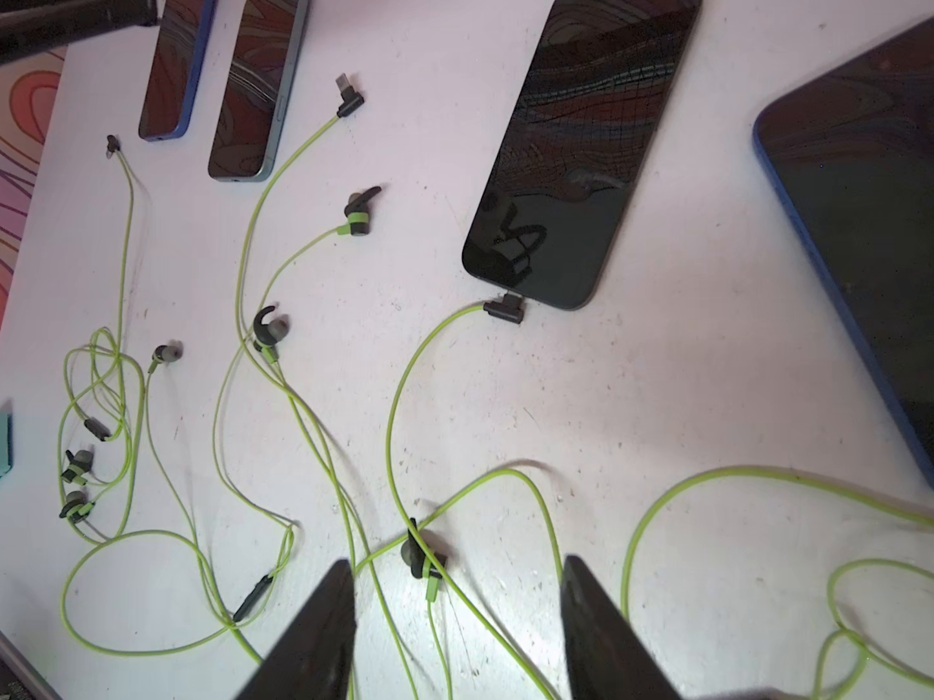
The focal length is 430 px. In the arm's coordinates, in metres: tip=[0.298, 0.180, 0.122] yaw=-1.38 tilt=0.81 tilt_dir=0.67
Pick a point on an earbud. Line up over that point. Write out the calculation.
Earbud: pixel (422, 555)
Spot straight below the gripper: (573, 513)
Gap right in the image ≈ -0.074 m
Gap up in the image ≈ -0.022 m
Image right, in the arm's axes = (cos(yaw), sin(yaw)) = (cos(-1.38), sin(-1.38)) = (0.190, -0.982)
Image up, in the arm's axes = (-sin(yaw), cos(yaw)) = (0.982, 0.190)
Move = gap right · image right + gap up · image up = -0.074 · (0.190, -0.982) + (-0.022) · (0.982, 0.190) = (-0.036, 0.068) m
Target = tip + move = (0.298, 0.180) + (-0.036, 0.068) = (0.262, 0.248) m
Distance to move = √((-0.036)² + 0.068²) = 0.077 m
Lined up already (within 0.02 m)? 0.077 ≥ 0.02, so no
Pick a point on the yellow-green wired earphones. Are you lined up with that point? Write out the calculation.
Yellow-green wired earphones: pixel (356, 212)
Spot straight below the gripper: (573, 513)
Gap right in the image ≈ -0.120 m
Gap up in the image ≈ 0.157 m
Image right, in the arm's axes = (cos(yaw), sin(yaw)) = (cos(-1.38), sin(-1.38)) = (0.190, -0.982)
Image up, in the arm's axes = (-sin(yaw), cos(yaw)) = (0.982, 0.190)
Move = gap right · image right + gap up · image up = -0.120 · (0.190, -0.982) + 0.157 · (0.982, 0.190) = (0.131, 0.148) m
Target = tip + move = (0.298, 0.180) + (0.131, 0.148) = (0.429, 0.328) m
Distance to move = √(0.131² + 0.148²) = 0.198 m
Lined up (within 0.02 m)? 0.198 ≥ 0.02, so no
